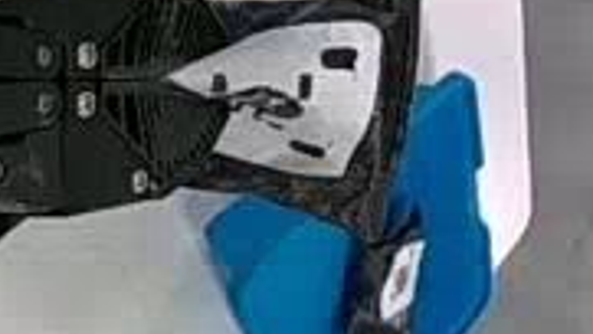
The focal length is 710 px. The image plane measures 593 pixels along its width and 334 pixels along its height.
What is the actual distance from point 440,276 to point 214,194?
293mm

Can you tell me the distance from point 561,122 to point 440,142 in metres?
2.435

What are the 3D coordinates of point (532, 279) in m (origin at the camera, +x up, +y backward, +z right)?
(-0.540, -3.278, 1.106)

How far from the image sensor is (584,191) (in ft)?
10.951

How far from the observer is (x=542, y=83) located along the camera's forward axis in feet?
8.281

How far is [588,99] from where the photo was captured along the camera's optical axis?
2.912 meters

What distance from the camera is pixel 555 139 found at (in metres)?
2.828

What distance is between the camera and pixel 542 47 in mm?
2408

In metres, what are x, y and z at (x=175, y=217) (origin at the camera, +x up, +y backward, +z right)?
(-0.031, -0.484, -0.074)

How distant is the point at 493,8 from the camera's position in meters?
0.633

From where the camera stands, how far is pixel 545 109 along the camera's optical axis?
2653 millimetres

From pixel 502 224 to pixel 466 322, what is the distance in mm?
179

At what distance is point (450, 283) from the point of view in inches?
27.44

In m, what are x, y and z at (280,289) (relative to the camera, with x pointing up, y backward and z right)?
(-0.086, -0.533, -0.009)

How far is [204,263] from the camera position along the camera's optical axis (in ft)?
1.714
